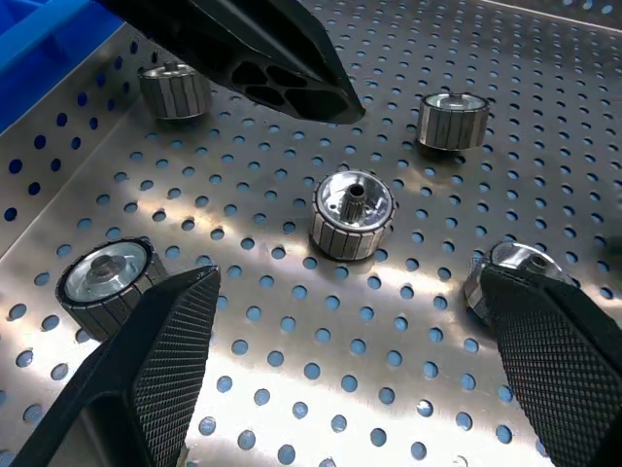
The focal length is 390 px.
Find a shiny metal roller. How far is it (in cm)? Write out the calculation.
Location: (452, 117)
Endpoints: (419, 122), (486, 122)
Size in the image = 486 − 419 = 67 px
True size ≈ 3.5 cm
Depth = focal length × true size ÷ size in the image = 390 × 3.5 ÷ 67 = 20.4 cm
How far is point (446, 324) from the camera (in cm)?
17.1
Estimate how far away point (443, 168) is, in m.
0.23
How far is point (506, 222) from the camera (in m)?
0.21
